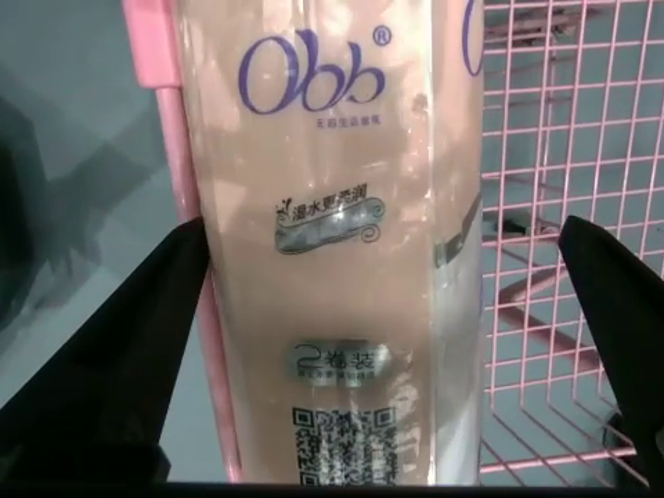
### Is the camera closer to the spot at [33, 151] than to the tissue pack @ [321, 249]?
No

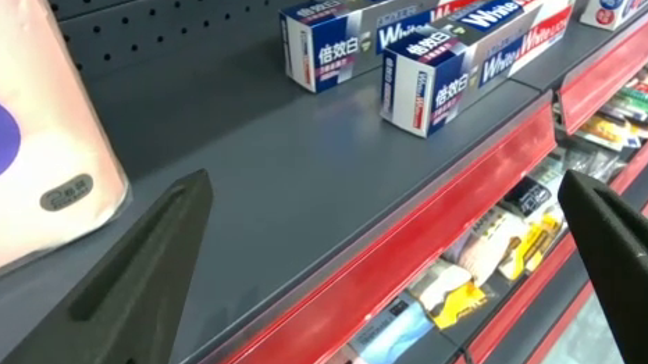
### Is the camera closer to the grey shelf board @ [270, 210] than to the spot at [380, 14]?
Yes

